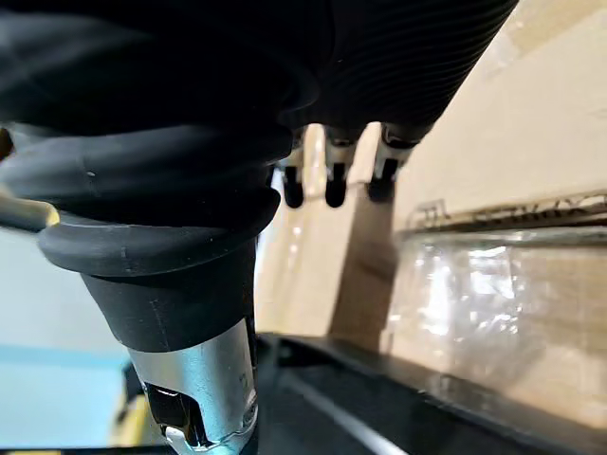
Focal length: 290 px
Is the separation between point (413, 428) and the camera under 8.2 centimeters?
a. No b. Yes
a.
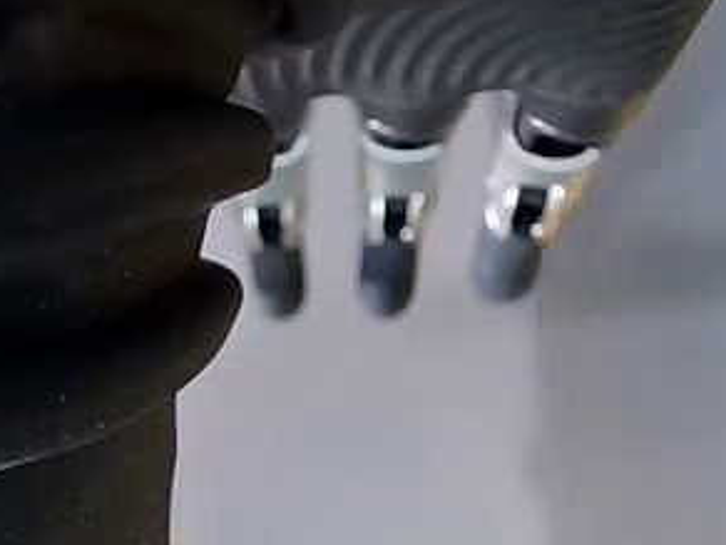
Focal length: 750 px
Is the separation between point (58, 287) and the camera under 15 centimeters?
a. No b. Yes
b.
